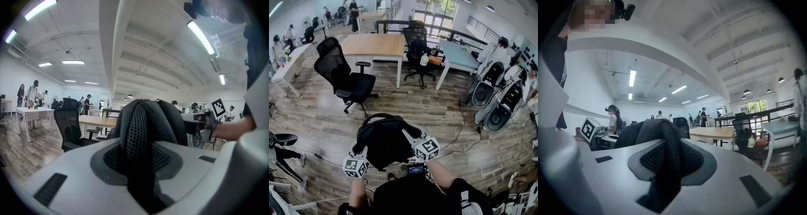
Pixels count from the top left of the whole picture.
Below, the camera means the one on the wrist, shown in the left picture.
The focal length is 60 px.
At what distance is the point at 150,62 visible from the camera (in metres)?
3.076

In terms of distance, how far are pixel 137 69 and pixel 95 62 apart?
2896 millimetres

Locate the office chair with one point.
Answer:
(68,128)

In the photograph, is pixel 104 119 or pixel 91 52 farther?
pixel 91 52

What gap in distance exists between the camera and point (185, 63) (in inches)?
87.96

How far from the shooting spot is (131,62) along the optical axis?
11.068 feet

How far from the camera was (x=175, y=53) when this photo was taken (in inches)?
74.31

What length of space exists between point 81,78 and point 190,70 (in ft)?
28.510

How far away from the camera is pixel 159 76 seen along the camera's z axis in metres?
4.669

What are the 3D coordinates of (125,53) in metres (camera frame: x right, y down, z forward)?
(-0.420, -2.612, 2.583)

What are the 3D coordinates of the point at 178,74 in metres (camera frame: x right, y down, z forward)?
(3.009, -2.263, 3.612)

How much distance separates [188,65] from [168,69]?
1.301 metres

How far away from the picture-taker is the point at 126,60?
318.6 centimetres

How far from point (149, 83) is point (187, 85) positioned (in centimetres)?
342.6

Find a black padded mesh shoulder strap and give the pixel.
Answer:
(140,126)

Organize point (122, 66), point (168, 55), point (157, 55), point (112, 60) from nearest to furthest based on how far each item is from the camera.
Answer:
point (112, 60)
point (168, 55)
point (157, 55)
point (122, 66)

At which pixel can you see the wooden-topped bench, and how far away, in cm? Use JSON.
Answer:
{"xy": [97, 122], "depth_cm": 136.4}

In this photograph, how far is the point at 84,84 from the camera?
5291 millimetres

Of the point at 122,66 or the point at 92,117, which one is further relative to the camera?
the point at 122,66

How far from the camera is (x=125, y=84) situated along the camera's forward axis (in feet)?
20.652
